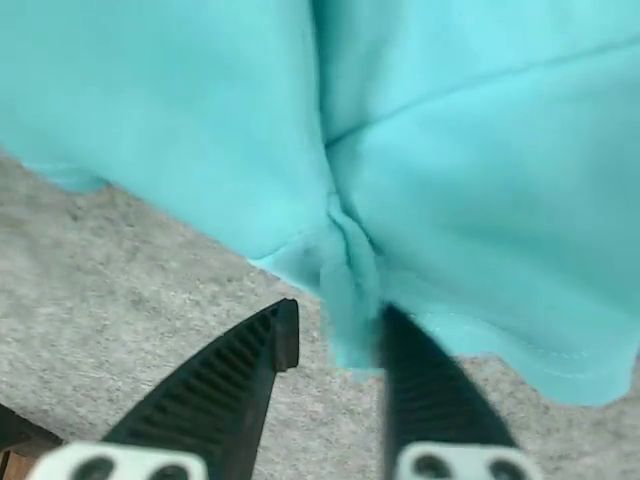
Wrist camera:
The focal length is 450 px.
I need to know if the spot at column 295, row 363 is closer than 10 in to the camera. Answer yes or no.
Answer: yes
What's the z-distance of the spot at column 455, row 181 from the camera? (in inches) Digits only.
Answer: 3.9
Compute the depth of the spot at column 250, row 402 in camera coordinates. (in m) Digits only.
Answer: 0.092
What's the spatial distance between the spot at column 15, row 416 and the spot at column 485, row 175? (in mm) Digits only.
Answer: 243
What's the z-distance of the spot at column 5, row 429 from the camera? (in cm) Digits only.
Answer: 22.1
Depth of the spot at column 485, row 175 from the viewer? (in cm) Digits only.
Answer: 9.7
